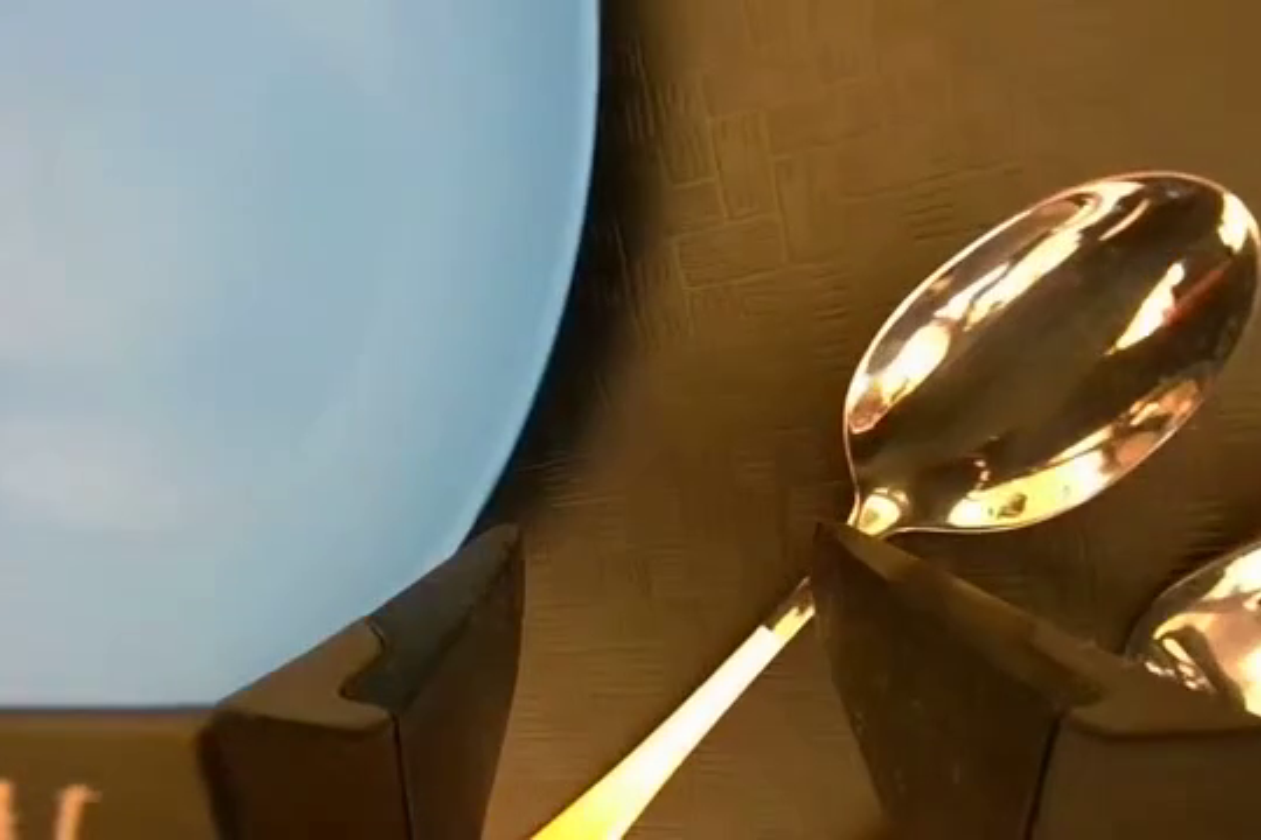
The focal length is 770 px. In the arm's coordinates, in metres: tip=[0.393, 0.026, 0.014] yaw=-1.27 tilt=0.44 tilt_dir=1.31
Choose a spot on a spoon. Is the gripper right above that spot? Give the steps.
Spoon: at (1042, 362)
Where the gripper would land: (692, 536)
Offset right in the picture: about 0.048 m
Offset up in the picture: about 0.029 m
Picture right, in the arm's axes = (cos(yaw), sin(yaw)) = (cos(-1.27), sin(-1.27)) = (0.296, -0.955)
Picture up, in the arm's axes = (-sin(yaw), cos(yaw)) = (0.955, 0.296)
Move = offset right * picture right + offset up * picture up = 0.048 * (0.296, -0.955) + 0.029 * (0.955, 0.296) = (0.042, -0.037) m
New position = tip + move = (0.393, 0.026) + (0.042, -0.037) = (0.435, -0.011) m
Distance to move = sqrt(0.042^2 + (-0.037)^2) = 0.056 m
Lined up (within 0.02 m)? 0.056 >= 0.02, so no
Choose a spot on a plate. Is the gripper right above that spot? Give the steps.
Plate: at (211, 208)
Where the gripper would land: (692, 536)
Offset right in the picture: about -0.095 m
Offset up in the picture: about 0.057 m
Picture right, in the arm's axes = (cos(yaw), sin(yaw)) = (cos(-1.27), sin(-1.27)) = (0.296, -0.955)
Picture up, in the arm's axes = (-sin(yaw), cos(yaw)) = (0.955, 0.296)
Move = offset right * picture right + offset up * picture up = -0.095 * (0.296, -0.955) + 0.057 * (0.955, 0.296) = (0.026, 0.108) m
New position = tip + move = (0.393, 0.026) + (0.026, 0.108) = (0.419, 0.134) m
Distance to move = sqrt(0.026^2 + 0.108^2) = 0.111 m
Lined up (within 0.02 m)? 0.111 >= 0.02, so no
